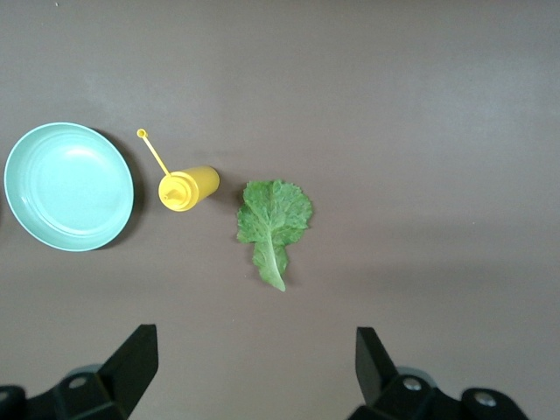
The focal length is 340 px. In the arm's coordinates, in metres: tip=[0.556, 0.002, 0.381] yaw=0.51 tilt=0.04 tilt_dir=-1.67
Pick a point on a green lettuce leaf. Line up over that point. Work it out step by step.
Green lettuce leaf: at (275, 213)
Where the gripper would land: (278, 215)
Offset right in the picture ≈ -0.004 m
Offset up in the picture ≈ 0.002 m
Picture right, in the arm's axes = (cos(yaw), sin(yaw)) = (cos(0.51), sin(0.51)) = (0.873, 0.488)
Picture up, in the arm's axes = (-sin(yaw), cos(yaw)) = (-0.488, 0.873)
Move = offset right * picture right + offset up * picture up = -0.004 * (0.873, 0.488) + 0.002 * (-0.488, 0.873) = (-0.004, 0.000) m
New position = tip + move = (0.556, 0.002) + (-0.004, 0.000) = (0.552, 0.002) m
Distance to move = sqrt((-0.004)^2 + 0.000^2) = 0.004 m
Lined up before the move (within 0.02 m)? 0.004 < 0.02, so yes
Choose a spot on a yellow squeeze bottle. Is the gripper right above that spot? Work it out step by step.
Yellow squeeze bottle: at (184, 188)
Where the gripper would land: (278, 215)
Offset right in the picture ≈ -0.103 m
Offset up in the picture ≈ 0.054 m
Picture right, in the arm's axes = (cos(yaw), sin(yaw)) = (cos(0.51), sin(0.51)) = (0.873, 0.488)
Picture up, in the arm's axes = (-sin(yaw), cos(yaw)) = (-0.488, 0.873)
Move = offset right * picture right + offset up * picture up = -0.103 * (0.873, 0.488) + 0.054 * (-0.488, 0.873) = (-0.116, -0.003) m
New position = tip + move = (0.556, 0.002) + (-0.116, -0.003) = (0.440, -0.001) m
Distance to move = sqrt((-0.116)^2 + (-0.003)^2) = 0.116 m
Lined up (within 0.02 m)? 0.116 >= 0.02, so no
